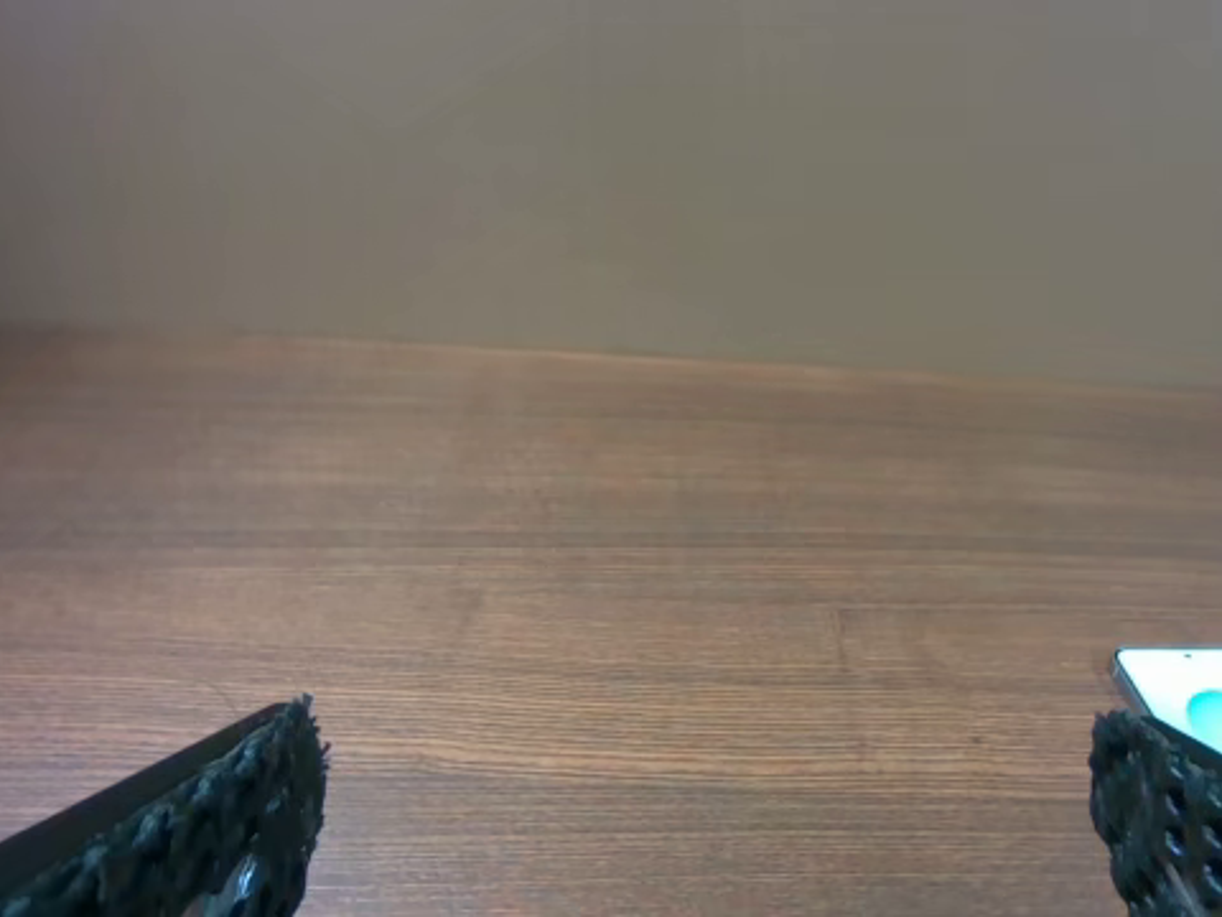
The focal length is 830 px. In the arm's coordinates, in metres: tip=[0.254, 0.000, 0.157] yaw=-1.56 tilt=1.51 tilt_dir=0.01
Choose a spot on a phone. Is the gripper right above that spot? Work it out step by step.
Phone: pixel (1213, 691)
Where the gripper would land: below the picture
Error right in the picture ≈ 0.219 m
Error up in the picture ≈ 0.187 m
Picture right, in the arm's axes = (cos(yaw), sin(yaw)) = (cos(-1.56), sin(-1.56)) = (0.011, -1.000)
Picture up, in the arm's axes = (-sin(yaw), cos(yaw)) = (1.000, 0.011)
Move = error right × picture right + error up × picture up = 0.219 × (0.011, -1.000) + 0.187 × (1.000, 0.011) = (0.189, -0.217) m
Target = tip + move = (0.254, 0.000) + (0.189, -0.217) = (0.443, -0.217) m
Distance to move = √(0.189² + (-0.217)²) = 0.288 m
Lined up (within 0.02 m)? 0.288 ≥ 0.02, so no
